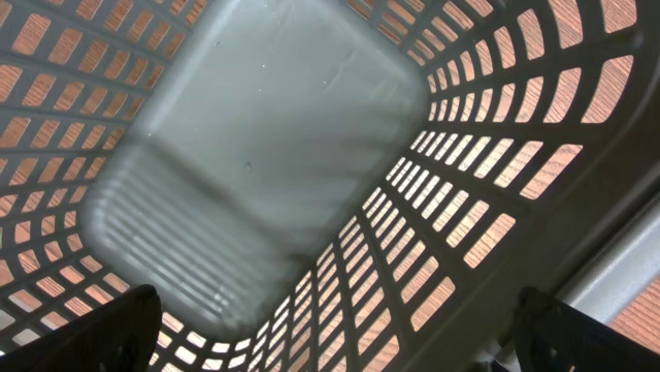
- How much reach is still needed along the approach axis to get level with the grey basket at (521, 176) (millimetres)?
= 63
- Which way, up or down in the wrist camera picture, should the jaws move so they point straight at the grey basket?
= up
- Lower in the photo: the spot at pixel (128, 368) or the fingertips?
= the spot at pixel (128, 368)
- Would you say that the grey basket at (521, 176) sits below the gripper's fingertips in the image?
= no
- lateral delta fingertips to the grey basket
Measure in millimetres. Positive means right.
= +84
